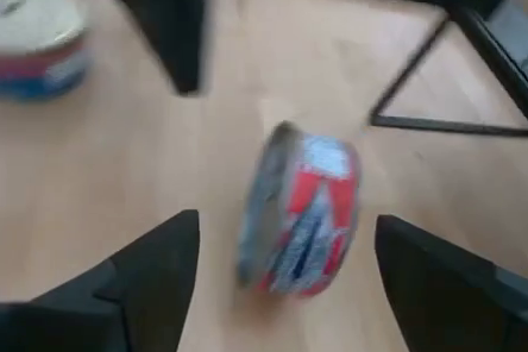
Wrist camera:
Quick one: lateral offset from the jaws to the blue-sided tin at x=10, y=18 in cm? 15.5 cm to the left.
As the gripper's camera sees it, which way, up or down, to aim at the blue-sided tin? Up.
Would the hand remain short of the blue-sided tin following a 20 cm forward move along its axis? No.
